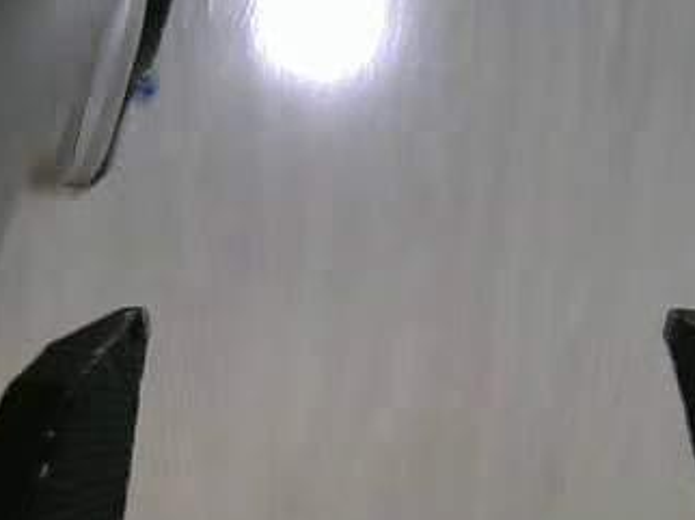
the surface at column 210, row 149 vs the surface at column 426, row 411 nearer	the surface at column 210, row 149
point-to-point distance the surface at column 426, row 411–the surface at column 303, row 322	13 centimetres
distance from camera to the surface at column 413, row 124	64 centimetres
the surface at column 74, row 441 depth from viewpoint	8 centimetres
